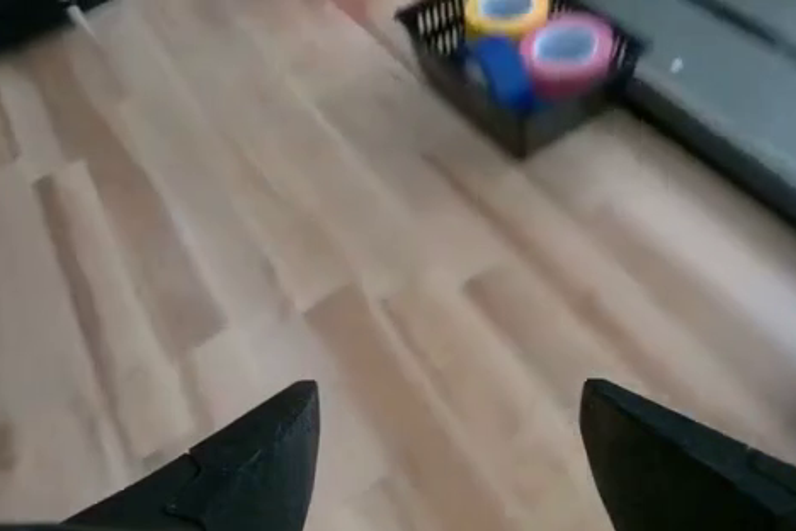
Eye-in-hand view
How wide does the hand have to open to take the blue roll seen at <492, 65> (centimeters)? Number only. 2.8
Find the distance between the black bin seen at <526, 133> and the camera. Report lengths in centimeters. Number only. 35.7
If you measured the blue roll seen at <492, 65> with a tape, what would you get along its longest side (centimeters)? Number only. 5.1
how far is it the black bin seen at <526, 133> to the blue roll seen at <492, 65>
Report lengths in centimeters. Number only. 5.0
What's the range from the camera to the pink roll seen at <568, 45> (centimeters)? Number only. 37.5
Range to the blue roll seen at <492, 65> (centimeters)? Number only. 35.9
